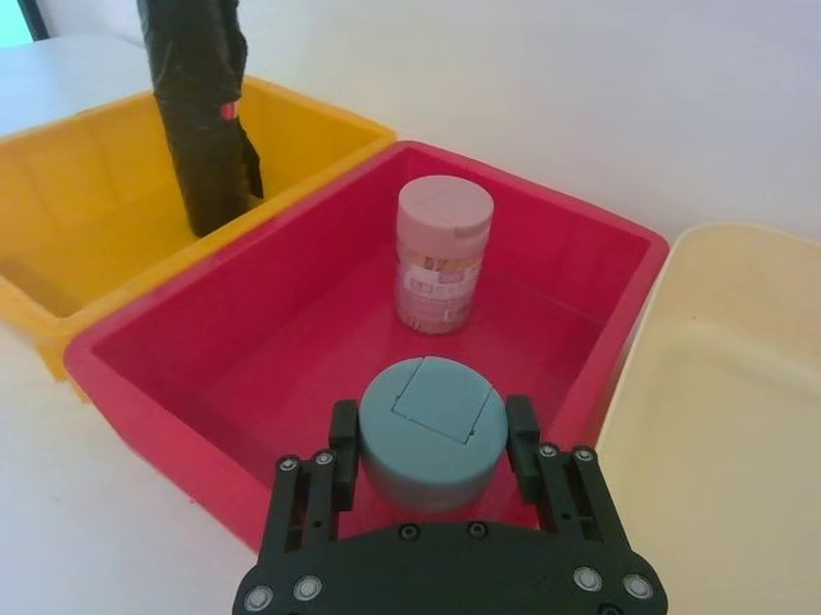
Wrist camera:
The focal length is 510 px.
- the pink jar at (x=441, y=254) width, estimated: 46 millimeters
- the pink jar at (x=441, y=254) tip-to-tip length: 89 millimeters
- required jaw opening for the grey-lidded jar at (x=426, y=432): 48 millimeters
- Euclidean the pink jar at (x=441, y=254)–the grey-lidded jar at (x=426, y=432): 111 millimeters
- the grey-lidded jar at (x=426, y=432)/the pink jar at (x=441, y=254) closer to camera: the grey-lidded jar
